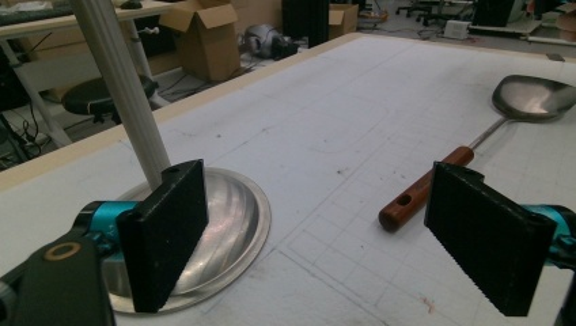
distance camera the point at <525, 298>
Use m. Approximately 0.064m
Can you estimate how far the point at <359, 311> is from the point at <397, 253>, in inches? Approximately 2.1in
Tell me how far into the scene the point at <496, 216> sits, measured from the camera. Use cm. Approximately 6.8cm
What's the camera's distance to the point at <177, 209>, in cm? Approximately 8.0cm
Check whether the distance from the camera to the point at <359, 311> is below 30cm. Yes
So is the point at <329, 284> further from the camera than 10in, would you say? No
